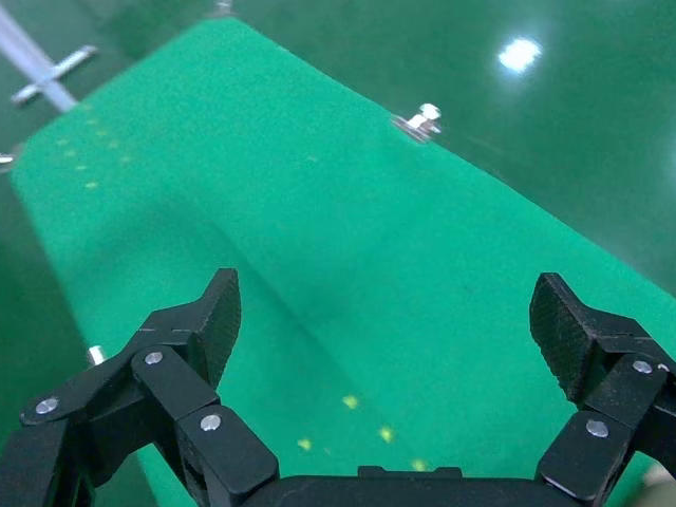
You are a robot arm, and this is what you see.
The distance between the lens and point (437, 220) is 62.6 cm.
From the viewpoint of this photo, point (546, 176) is 61.7 cm away.
From the viewpoint of this photo, point (338, 412) is 55.7 cm away.
Point (438, 201) has a depth from the camera of 64.0 cm.
The distance from point (277, 356) to point (546, 176) is 44.0 cm.
Relative to the camera, point (277, 356) sits at a depth of 62.0 cm.
The depth at point (556, 172) is 61.5 cm.
Point (308, 445) lies at roughly 55.0 cm from the camera.
